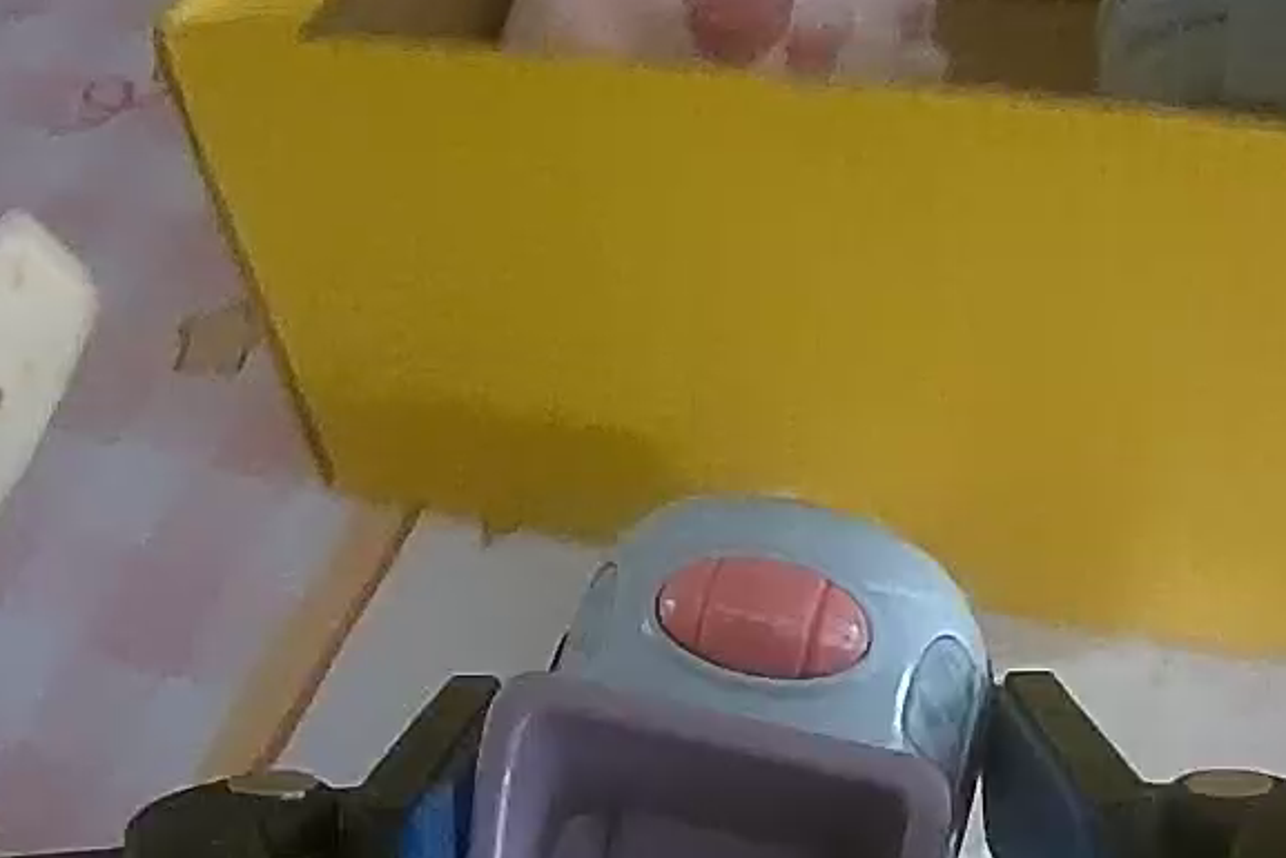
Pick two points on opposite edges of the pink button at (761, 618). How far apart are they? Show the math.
True span ≈ 1.5 cm
Opposite edges: (658, 618), (868, 618)
Apparent span = 868 - 658 = 210 px
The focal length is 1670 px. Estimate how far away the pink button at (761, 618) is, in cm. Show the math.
Depth = focal length · true span / apparent span = 1670 · 1.5 / 210 = 11.9 cm
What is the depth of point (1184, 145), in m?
0.218
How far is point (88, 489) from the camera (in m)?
0.352
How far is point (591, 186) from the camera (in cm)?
25.7
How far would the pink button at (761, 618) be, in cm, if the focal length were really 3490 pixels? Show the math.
Depth = focal length · true span / apparent span = 3490 · 1.5 / 210 = 24.9 cm
